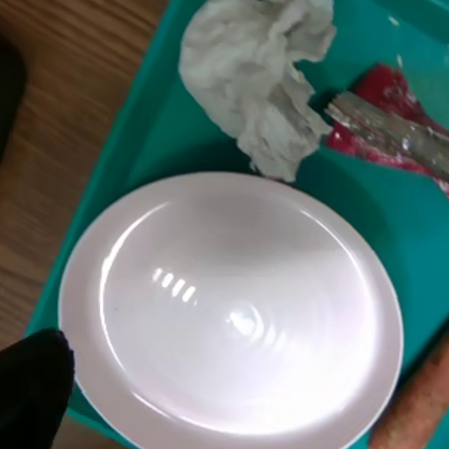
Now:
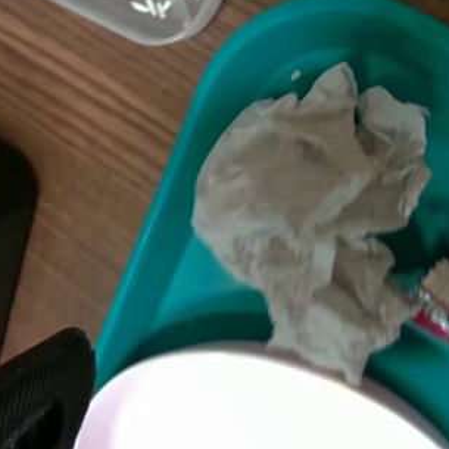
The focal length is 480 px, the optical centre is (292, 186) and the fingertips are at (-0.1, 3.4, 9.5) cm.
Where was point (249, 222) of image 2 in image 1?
[228, 50]
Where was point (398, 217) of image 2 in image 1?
[318, 53]
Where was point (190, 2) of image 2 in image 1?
out of view
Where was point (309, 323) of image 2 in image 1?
[265, 121]
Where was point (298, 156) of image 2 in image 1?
[255, 12]
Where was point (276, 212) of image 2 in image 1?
[247, 40]
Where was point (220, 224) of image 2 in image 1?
[204, 59]
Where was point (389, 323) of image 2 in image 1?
[313, 128]
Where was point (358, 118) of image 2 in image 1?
out of view
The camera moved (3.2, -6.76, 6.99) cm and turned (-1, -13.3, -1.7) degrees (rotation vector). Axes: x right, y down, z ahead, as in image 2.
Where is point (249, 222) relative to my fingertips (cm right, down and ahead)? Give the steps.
Same point in image 1: (228, 50)
Lens distortion: small
Without the rotation = (228, 50) rotated by (1, 13.3, 1.7) degrees = (344, 41)
Shift in y = 41 − 222 = -181 px
Pixels from centre = 41 − 186 = -145 px
Depth = (focal length × move down − pixels from centre × move ahead) ÷ shift = (480 × (-6.76) − (-145) × 6.99) ÷ (-181) = (-3244.8 − (-1013.55)) ÷ (-181) = -2231.25 ÷ (-181) = 12.3 cm
Right of the camera = (x − centre x) × depth ÷ focal length = (249 − 292) × 12.3 ÷ 480 = -1.1 cm
Down from the camera = (y − centre y) × depth ÷ focal length = (222 − 186) × 12.3 ÷ 480 = 0.9 cm
From the fingertips = (right, down, depth) − fingertips = (-1.1, 0.9, 12.3) − (-0.1, 3.4, 9.5) = (-1.0, -2.5, 2.8) cm
Between the fingers? no
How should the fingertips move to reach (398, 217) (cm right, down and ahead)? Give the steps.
Same point in image 1: (318, 53)
Lens distortion: small
Without the rotation = (318, 53) rotated by (1, 13.3, 1.7) degrees = (438, 41)
Shift in y = 41 − 217 = -176 px
Pixels from centre = 41 − 186 = -145 px
Depth = (focal length × move down − pixels from centre × move ahead) ÷ shift = (480 × (-6.76) − (-145) × 6.99) ÷ (-176) = (-3244.8 − (-1013.55)) ÷ (-176) = -2231.25 ÷ (-176) = 12.7 cm
Right of the camera = (x − centre x) × depth ÷ focal length = (398 − 292) × 12.7 ÷ 480 = 2.8 cm
Down from the camera = (y − centre y) × depth ÷ focal length = (217 − 186) × 12.7 ÷ 480 = 0.8 cm
From the fingertips = (right, down, depth) − fingertips = (2.8, 0.8, 12.7) − (-0.1, 3.4, 9.5) = (2.9, -2.6, 3.2) cm
Between the fingers? no
